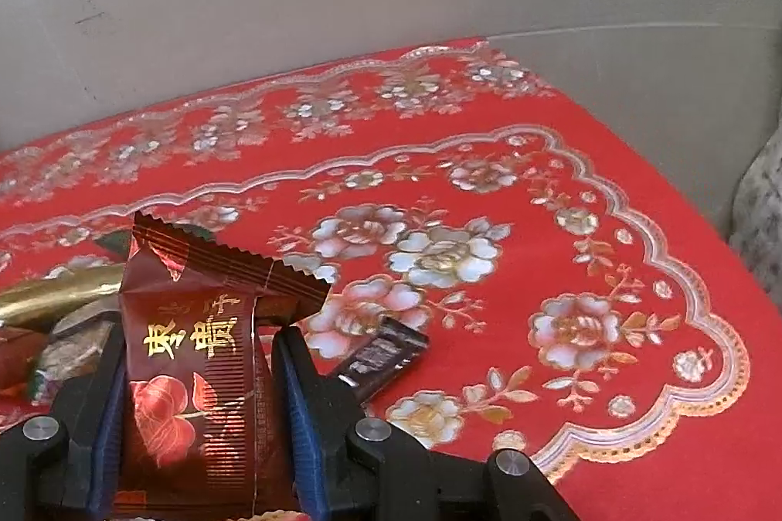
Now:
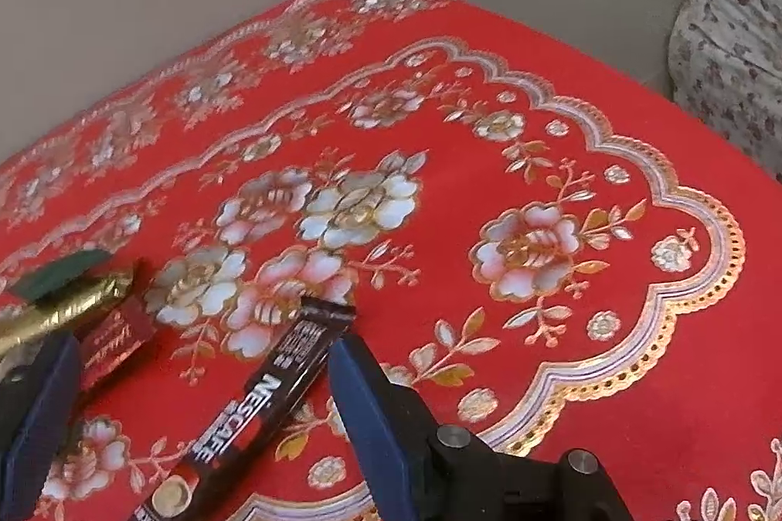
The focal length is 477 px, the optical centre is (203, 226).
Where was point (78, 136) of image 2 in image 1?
[180, 117]
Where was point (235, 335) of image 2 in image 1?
[315, 336]
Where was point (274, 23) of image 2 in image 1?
[390, 65]
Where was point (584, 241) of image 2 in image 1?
[623, 335]
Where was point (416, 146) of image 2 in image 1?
[502, 217]
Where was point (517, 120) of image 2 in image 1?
[592, 220]
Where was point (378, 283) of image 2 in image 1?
[448, 323]
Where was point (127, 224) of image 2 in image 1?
[224, 212]
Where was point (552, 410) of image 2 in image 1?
[566, 461]
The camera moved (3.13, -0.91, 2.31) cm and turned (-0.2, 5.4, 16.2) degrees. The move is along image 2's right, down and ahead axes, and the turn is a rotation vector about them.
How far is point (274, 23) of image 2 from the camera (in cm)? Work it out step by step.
In image 1: (390, 65)
Lens distortion: too large to triangulate
Estimated depth ≈ 51.4 cm
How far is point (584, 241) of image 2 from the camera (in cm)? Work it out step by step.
In image 1: (623, 335)
Lens distortion: too large to triangulate
Estimated depth ≈ 13.4 cm
